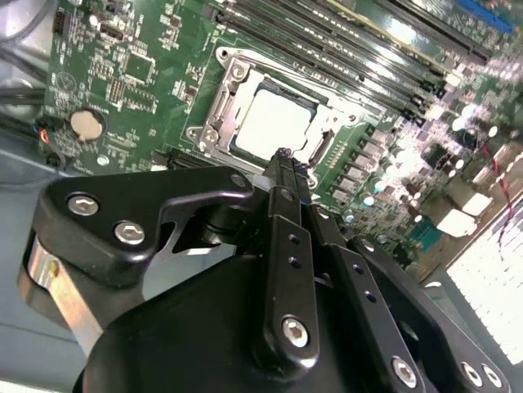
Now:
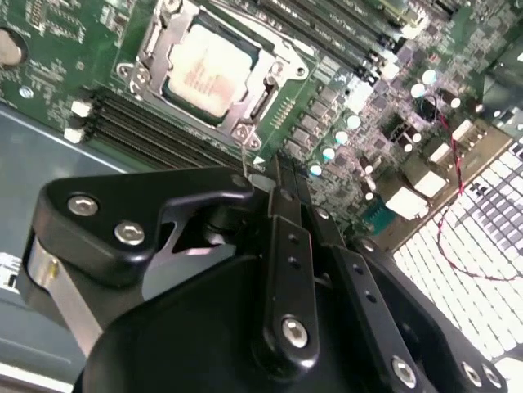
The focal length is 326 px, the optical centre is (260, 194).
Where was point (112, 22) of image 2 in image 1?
[183, 93]
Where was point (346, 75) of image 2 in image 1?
[392, 117]
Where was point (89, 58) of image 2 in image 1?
[161, 125]
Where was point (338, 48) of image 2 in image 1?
[385, 95]
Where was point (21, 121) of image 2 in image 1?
hidden
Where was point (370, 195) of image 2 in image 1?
[419, 217]
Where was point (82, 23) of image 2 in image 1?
[156, 97]
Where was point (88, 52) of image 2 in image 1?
[160, 120]
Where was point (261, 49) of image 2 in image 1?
[318, 104]
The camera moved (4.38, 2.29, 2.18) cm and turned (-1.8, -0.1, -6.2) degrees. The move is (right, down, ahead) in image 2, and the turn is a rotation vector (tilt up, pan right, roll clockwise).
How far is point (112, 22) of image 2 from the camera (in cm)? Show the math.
In image 1: (183, 93)
Lens distortion: small
Corrected for the turn = (183, 93) rotated by (1.8, 0.1, 6.2) degrees = (195, 74)
Parallax in x = 195 - 112 = 83 px
Pixels from centre = 195 - 260 = -65 px
Depth = (focal length · move right - pixels from centre · move ahead) / parallax = (326 · 4.38 - (-65) · 2.18) / 83 = (1427.88 - (-141.7)) / 83 = 1569.58 / 83 = 18.9 cm
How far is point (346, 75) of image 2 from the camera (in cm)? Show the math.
In image 1: (392, 117)
Lens distortion: small
Corrected for the turn = (392, 117) rotated by (1.8, 0.1, 6.2) degrees = (402, 121)
Parallax in x = 402 - 346 = 56 px
Pixels from centre = 402 - 260 = 142 px
Depth = (focal length · move right - pixels from centre · move ahead) / parallax = (326 · 4.38 - 142 · 2.18) / 56 = (1427.88 - 309.56) / 56 = 1118.32 / 56 = 20.0 cm
